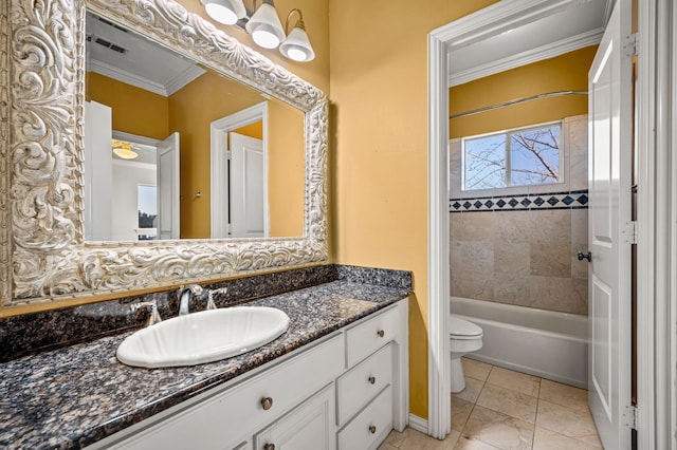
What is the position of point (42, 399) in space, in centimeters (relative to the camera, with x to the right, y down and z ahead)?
(-60, 35, 59)

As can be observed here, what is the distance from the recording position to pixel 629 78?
1.17 m

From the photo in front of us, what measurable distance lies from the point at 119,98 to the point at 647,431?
7.52 ft

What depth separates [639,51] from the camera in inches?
44.1

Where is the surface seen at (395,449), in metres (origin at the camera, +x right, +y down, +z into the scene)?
(0.27, 1.08, 1.41)

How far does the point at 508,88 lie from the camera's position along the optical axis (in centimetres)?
263

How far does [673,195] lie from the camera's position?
1.03 meters

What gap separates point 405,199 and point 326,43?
3.87ft

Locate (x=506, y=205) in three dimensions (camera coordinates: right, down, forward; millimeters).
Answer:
(1529, -178, 2668)

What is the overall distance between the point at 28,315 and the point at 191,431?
1.96 feet

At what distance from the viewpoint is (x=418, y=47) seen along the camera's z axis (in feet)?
5.12

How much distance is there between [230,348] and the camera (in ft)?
2.56

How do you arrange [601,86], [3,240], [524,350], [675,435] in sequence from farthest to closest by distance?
1. [524,350]
2. [601,86]
3. [675,435]
4. [3,240]

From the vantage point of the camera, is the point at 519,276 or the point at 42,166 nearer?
the point at 42,166

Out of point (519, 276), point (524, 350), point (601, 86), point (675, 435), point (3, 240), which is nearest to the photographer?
point (3, 240)

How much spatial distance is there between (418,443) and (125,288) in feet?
4.90

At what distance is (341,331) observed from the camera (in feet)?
3.65

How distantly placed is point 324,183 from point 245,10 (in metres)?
0.93

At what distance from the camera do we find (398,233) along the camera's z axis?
1.63m

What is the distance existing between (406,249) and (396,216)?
20cm

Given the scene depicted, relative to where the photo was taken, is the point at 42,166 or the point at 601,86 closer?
the point at 42,166

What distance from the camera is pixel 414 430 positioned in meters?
1.55

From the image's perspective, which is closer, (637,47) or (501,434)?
(637,47)
